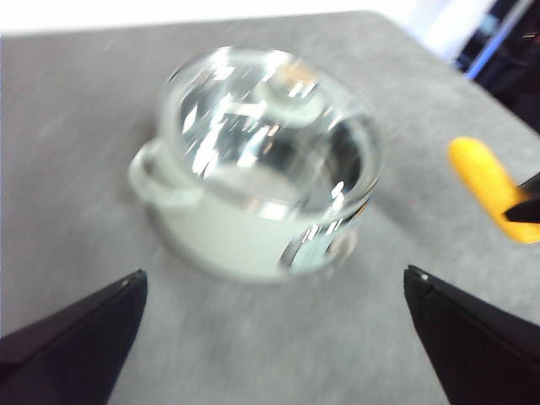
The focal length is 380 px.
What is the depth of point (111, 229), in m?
0.432
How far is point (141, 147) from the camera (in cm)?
52.3
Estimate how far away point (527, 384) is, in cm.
7.8
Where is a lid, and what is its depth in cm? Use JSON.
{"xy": [272, 166], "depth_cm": 52.4}
